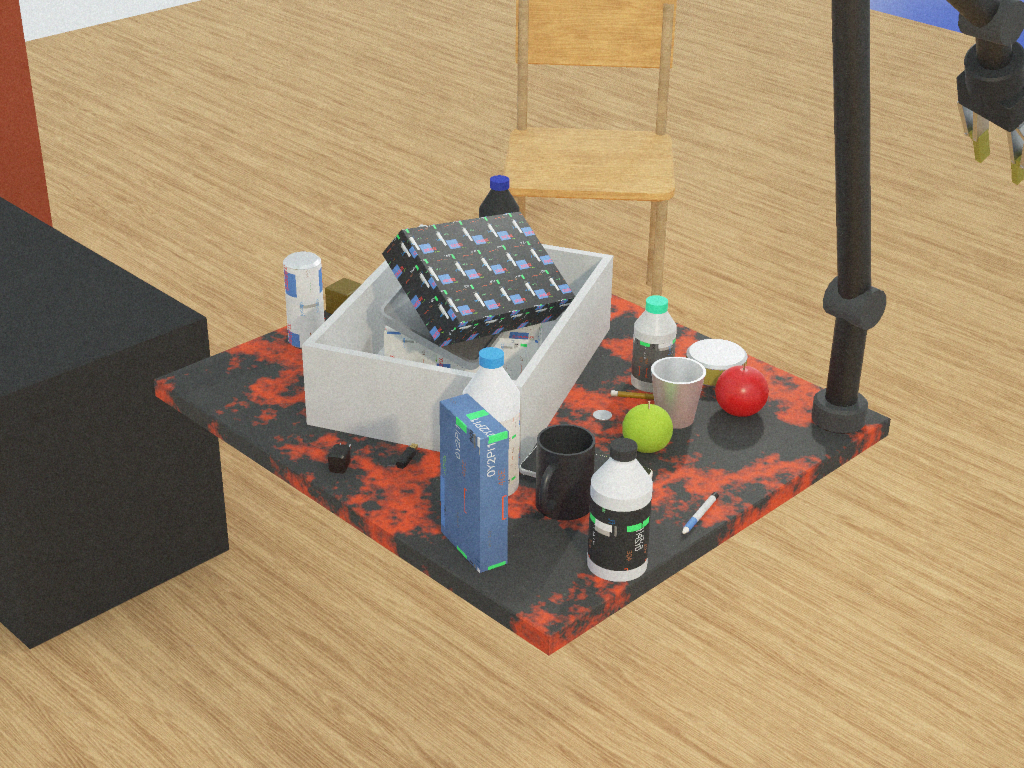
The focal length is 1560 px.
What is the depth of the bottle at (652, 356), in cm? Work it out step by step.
Actual size: about 13.5 cm
Opposite edges: (650, 391), (657, 296)
Size in pixels = sqrt((657 - 650)^2 + (391 - 296)^2) = 95 px
Depth = focal length * actual size / size in pixels = 1560 * 13.5 / 95 = 221.7 cm
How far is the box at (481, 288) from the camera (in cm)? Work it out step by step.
Actual size: about 16.4 cm
Opposite edges: (465, 220), (492, 334)
Size in pixels = sqrt((492 - 465)^2 + (334 - 220)^2) = 117 px
Depth = focal length * actual size / size in pixels = 1560 * 16.4 / 117 = 218.7 cm
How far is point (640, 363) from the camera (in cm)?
213.4
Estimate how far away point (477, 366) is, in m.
2.088
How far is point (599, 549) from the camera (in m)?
1.769
